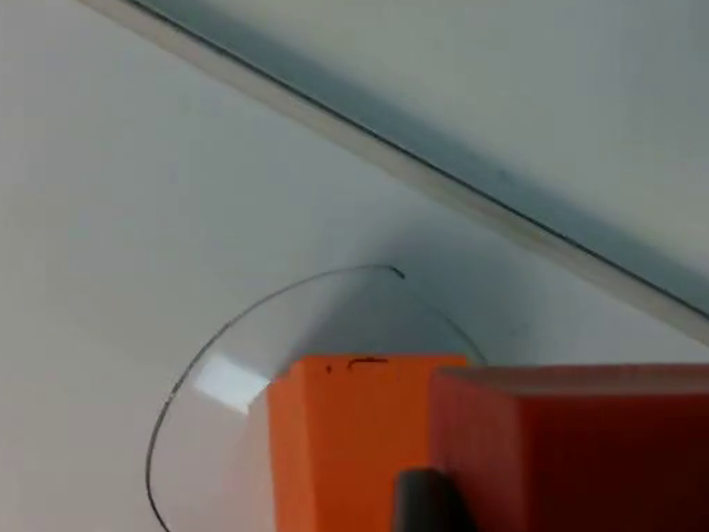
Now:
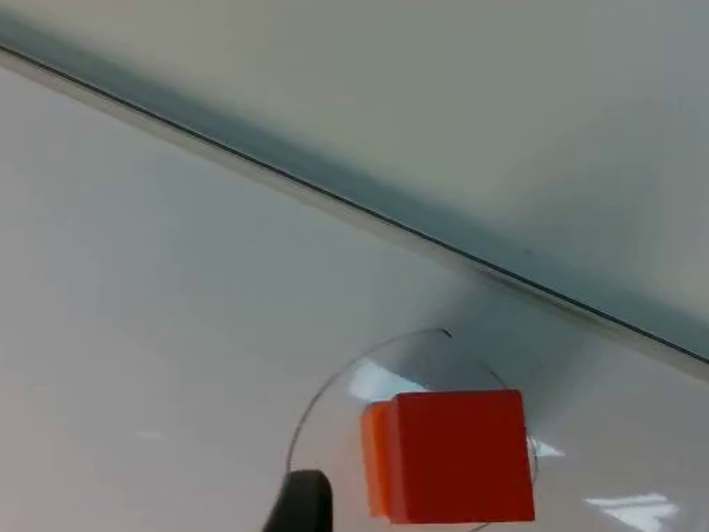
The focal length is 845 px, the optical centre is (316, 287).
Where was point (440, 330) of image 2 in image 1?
[389, 268]
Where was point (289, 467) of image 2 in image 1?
[158, 458]
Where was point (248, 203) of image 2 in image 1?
[115, 60]
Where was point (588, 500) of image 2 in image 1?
hidden
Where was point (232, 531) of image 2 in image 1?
out of view
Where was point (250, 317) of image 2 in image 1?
[110, 227]
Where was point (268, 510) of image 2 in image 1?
[120, 525]
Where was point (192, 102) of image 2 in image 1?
out of view
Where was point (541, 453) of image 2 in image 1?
hidden
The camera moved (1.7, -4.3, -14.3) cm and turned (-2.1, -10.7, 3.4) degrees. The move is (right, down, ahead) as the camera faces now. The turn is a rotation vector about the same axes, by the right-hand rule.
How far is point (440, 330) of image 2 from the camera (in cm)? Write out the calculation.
In image 1: (389, 268)
Lens distortion: small
With the camera's turn undone = (389, 268) rotated by (2.1, 10.7, -3.4) degrees = (550, 226)
Disparity in x = 550 − 440 = 110 px
Pixels from centre = 550 − 316 = 234 px
Depth = (focal length × move right − pixels from centre × move ahead) / disparity = (845 × 1.7 − 234 × (-14.3)) / 110 = (1436.5 − (-3346.2)) / 110 = 4782.7 / 110 = 43.5 cm
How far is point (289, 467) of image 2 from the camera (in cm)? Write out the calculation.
In image 1: (158, 458)
Lens distortion: small
With the camera's turn undone = (158, 458) rotated by (2.1, 10.7, -3.4) degrees = (327, 428)
Disparity in y = 428 − 467 = -39 px
Pixels from centre = 428 − 287 = 141 px
Depth = (focal length × move down − pixels from centre × move ahead) / disparity = (845 × (-4.3) − 141 × (-14.3)) / (-39) = (-3633.5 − (-2016.3)) / (-39) = -1617.2 / (-39) = 41.5 cm
